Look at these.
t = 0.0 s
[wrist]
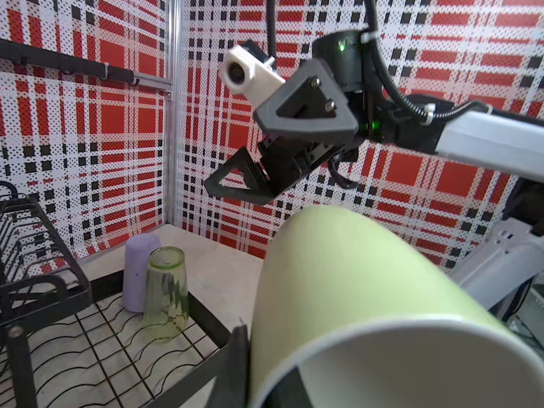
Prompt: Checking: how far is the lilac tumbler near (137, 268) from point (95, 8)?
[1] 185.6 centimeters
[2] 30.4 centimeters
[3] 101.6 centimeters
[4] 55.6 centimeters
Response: 4

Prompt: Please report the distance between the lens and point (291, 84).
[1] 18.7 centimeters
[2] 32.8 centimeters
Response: 1

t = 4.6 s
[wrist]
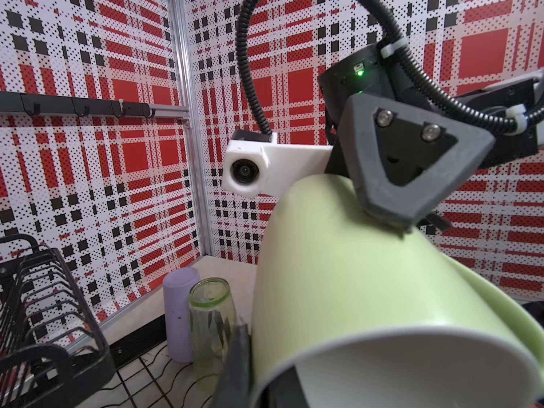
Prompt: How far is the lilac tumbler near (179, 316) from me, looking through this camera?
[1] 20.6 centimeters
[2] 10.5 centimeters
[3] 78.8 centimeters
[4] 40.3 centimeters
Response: 4

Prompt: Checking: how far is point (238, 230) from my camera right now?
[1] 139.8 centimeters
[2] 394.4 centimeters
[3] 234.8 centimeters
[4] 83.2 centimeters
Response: 4

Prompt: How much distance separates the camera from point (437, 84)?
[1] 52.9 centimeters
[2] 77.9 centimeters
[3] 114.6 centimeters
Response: 1

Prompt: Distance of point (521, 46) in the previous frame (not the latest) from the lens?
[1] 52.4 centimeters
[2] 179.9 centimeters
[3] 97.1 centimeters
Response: 1

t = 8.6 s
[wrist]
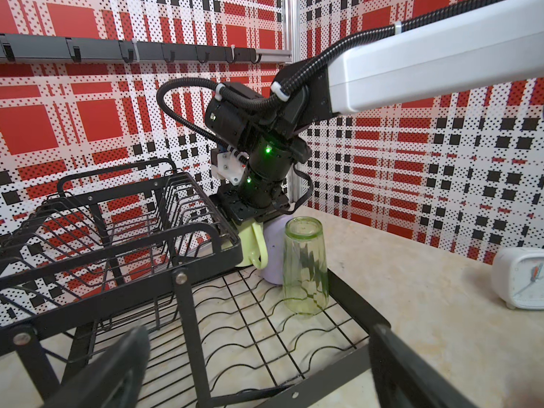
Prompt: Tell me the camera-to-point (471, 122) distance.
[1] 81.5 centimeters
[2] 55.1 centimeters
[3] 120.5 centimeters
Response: 2

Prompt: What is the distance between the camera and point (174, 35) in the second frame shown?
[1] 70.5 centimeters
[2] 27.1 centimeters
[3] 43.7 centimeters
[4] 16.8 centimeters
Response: 1

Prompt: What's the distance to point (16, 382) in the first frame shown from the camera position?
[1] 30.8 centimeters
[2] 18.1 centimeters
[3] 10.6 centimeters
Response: 2

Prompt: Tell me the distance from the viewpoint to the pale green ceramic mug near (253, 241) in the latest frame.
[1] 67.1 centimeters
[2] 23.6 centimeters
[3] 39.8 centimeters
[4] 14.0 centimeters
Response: 3

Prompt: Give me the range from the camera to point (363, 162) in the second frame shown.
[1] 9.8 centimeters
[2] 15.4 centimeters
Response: 1

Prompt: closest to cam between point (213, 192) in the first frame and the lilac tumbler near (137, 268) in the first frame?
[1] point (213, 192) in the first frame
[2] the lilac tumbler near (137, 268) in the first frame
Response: 1

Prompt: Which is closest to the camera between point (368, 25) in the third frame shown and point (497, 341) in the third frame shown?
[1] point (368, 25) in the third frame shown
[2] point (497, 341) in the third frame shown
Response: 2

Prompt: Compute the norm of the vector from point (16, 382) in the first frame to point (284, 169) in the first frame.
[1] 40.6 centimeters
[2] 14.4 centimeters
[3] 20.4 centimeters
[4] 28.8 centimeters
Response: 4

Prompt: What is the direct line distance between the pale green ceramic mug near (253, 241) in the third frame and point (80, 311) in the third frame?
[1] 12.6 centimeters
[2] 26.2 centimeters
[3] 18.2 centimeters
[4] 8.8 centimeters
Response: 2

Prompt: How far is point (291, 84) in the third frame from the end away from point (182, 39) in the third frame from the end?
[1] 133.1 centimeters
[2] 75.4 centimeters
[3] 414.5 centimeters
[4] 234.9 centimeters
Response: 2

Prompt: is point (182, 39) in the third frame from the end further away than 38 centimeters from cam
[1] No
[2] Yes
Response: 2

